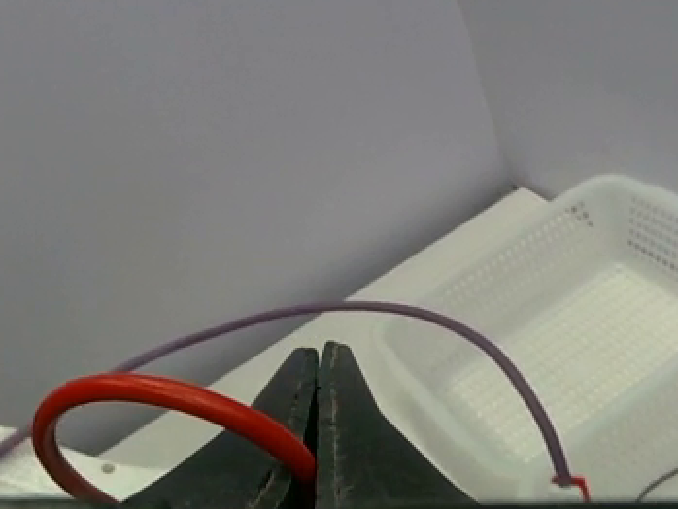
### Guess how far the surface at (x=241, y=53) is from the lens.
About 87.0 cm from the camera.

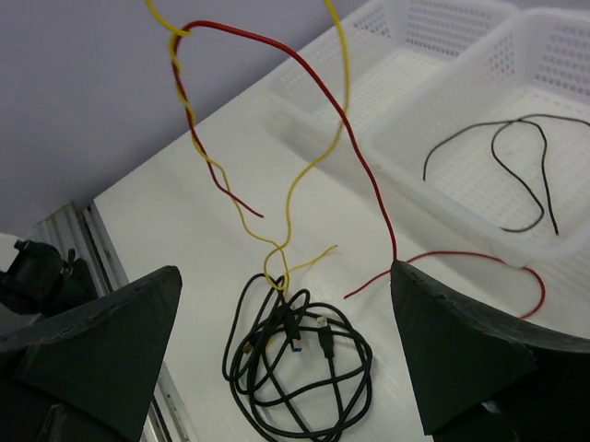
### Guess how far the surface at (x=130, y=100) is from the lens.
About 73.4 cm from the camera.

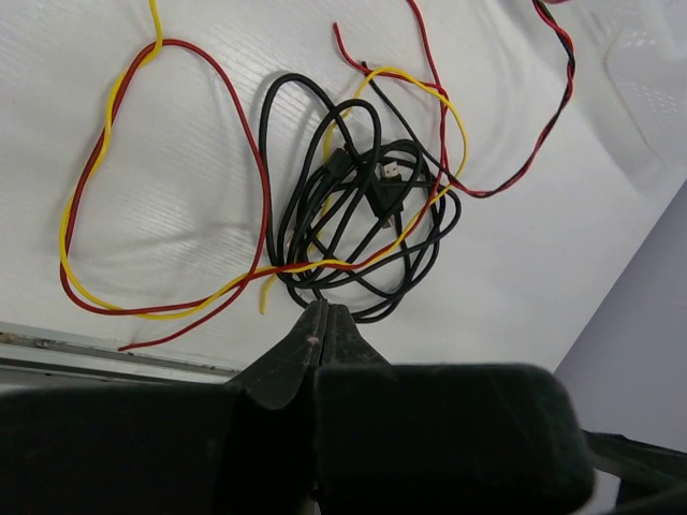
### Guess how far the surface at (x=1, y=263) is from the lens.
About 23.5 cm from the camera.

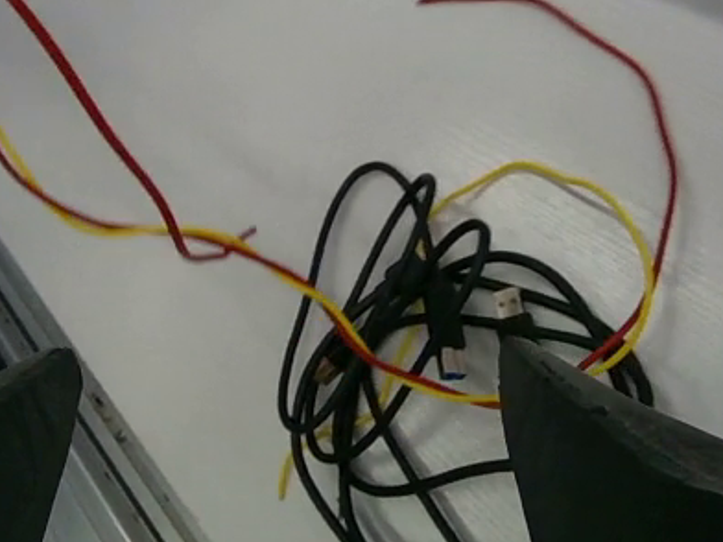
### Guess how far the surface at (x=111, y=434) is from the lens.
About 44.2 cm from the camera.

